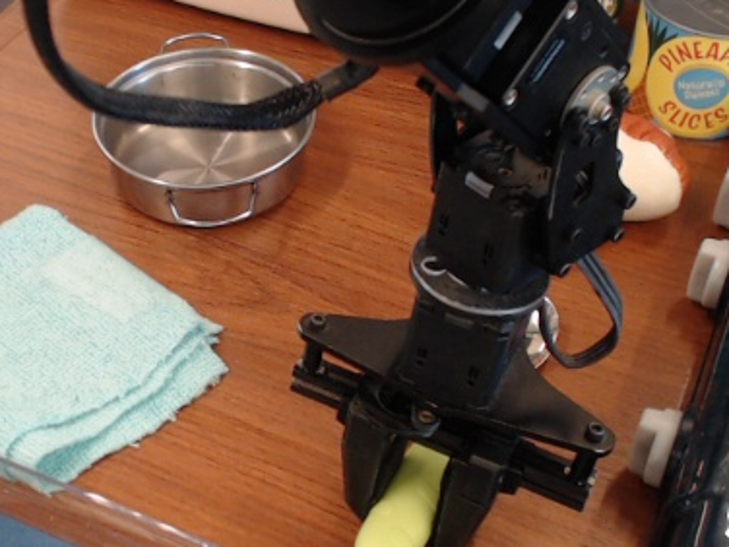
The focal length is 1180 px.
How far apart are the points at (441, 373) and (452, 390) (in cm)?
0.7
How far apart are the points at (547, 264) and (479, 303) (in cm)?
2.1
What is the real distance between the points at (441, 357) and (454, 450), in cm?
4.3
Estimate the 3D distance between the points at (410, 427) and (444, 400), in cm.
2.6
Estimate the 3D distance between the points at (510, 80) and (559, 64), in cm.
1.3
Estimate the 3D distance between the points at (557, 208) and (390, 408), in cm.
10.7
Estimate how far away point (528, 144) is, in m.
0.273
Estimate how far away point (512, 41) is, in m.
0.257
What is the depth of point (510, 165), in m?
0.312
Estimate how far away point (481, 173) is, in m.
0.308
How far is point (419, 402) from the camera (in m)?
0.357
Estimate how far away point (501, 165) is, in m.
0.312
